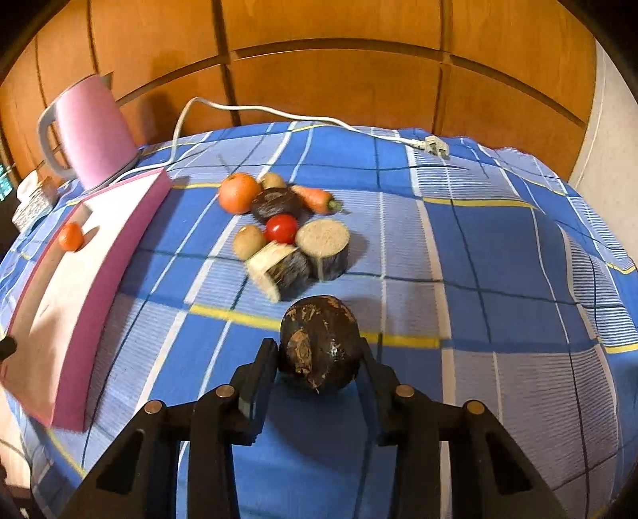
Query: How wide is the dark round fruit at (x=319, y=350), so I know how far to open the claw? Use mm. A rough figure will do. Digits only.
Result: 35
